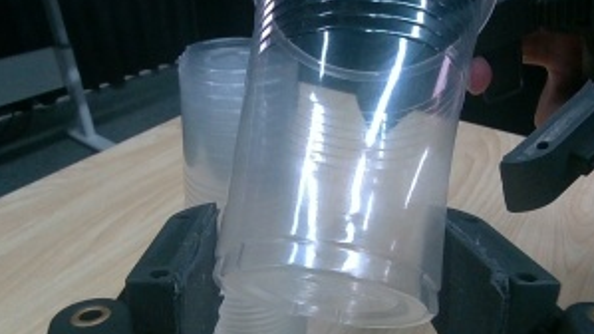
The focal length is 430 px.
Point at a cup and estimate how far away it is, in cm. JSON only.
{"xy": [330, 251], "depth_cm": 7.6}
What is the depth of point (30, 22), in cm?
167.7
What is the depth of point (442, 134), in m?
0.09
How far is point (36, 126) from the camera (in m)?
1.93
